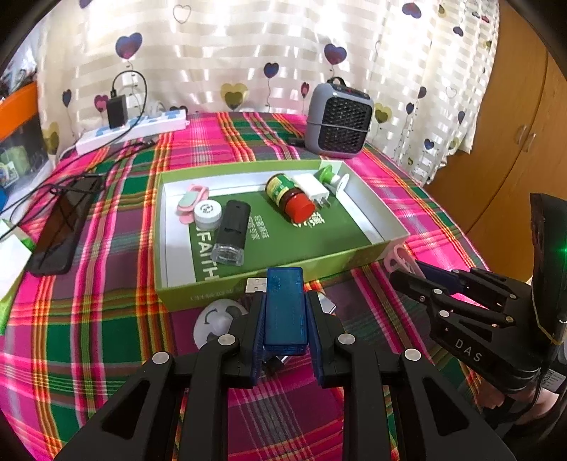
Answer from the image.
the spot at x=277, y=264 depth (from camera) - 195 mm.
camera proximity the spot at x=222, y=240 vs the spot at x=201, y=92 - The spot at x=222, y=240.
nearer to lens (the spot at x=252, y=367 / the spot at x=325, y=285) - The spot at x=252, y=367.
the spot at x=179, y=249 depth value - 183 mm.
depth of the spot at x=237, y=205 - 206 mm.
point-to-point distance the spot at x=277, y=264–the spot at x=222, y=240 - 53 mm.
true distance the spot at x=179, y=249 to the spot at x=237, y=205 - 69 mm.
